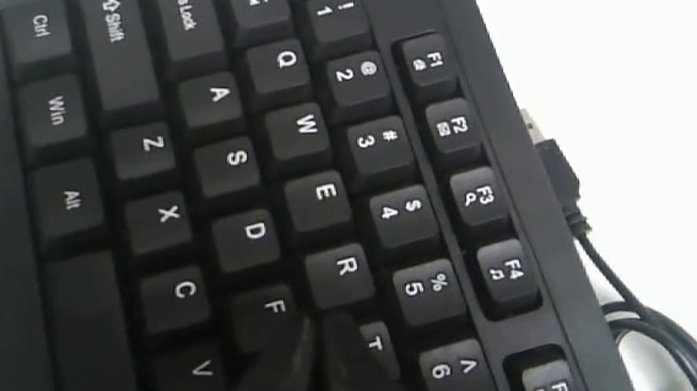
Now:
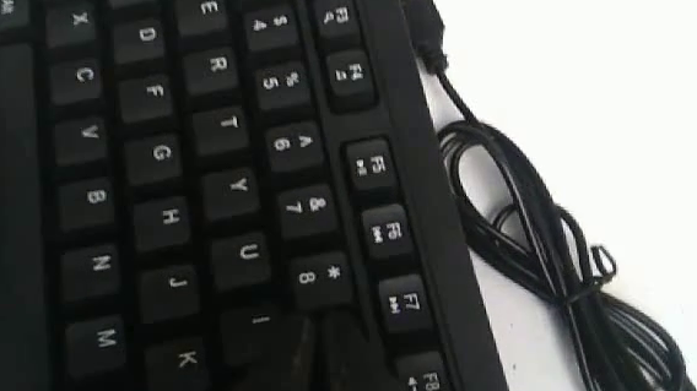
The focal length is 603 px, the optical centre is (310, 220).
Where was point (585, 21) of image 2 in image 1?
out of view
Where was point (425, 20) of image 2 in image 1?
[560, 175]
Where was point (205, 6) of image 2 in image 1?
[320, 187]
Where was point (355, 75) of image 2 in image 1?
[514, 271]
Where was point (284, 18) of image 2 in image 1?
[417, 200]
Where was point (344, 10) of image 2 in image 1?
[487, 186]
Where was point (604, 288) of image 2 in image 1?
out of view
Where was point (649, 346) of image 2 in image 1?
out of view
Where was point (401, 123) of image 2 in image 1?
[575, 328]
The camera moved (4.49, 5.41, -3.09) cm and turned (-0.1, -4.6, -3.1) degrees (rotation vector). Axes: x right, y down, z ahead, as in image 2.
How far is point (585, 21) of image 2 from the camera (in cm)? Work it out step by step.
Match in image 1: out of view, so can't triangulate
Depth by eye ≈ 19.8 cm
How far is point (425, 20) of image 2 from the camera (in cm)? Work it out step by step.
Match in image 1: (560, 175)
Lens distortion: small
With the camera's turn undone = (560, 175) rotated by (0.1, 4.6, 3.1) degrees = (621, 188)
Disparity in x = 621 - 425 = 196 px
Pixels from centre = 621 - 310 = 311 px
Depth = (focal length * move right - pixels from centre * move ahead) / disparity = (603 * 4.49 - 311 * (-3.09)) / 196 = (2707.47 - (-960.99)) / 196 = 3668.46 / 196 = 18.7 cm
